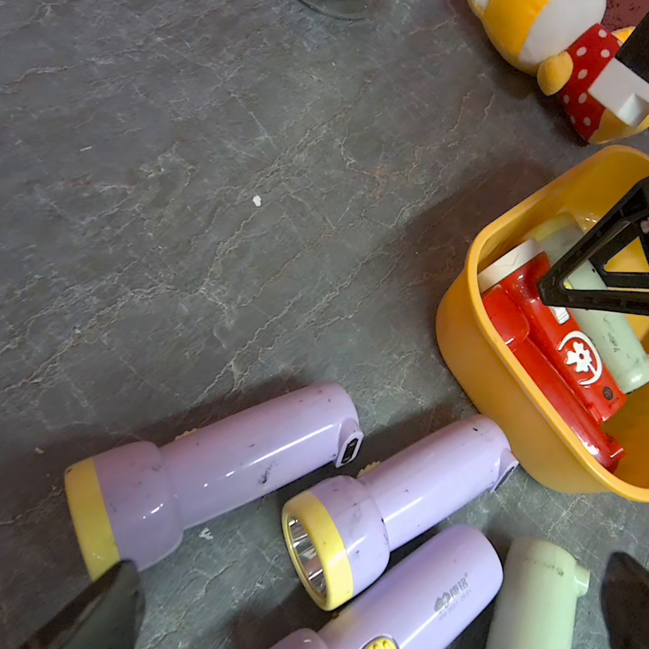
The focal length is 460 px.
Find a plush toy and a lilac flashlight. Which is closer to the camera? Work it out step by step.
Plush toy: pixel (539, 7), depth ≈ 40.0 cm
Lilac flashlight: pixel (347, 519), depth ≈ 19.2 cm
Depths: 19.2 < 40.0
Answer: lilac flashlight
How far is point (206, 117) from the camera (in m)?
0.31
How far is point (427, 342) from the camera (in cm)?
29.7
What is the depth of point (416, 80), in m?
0.40
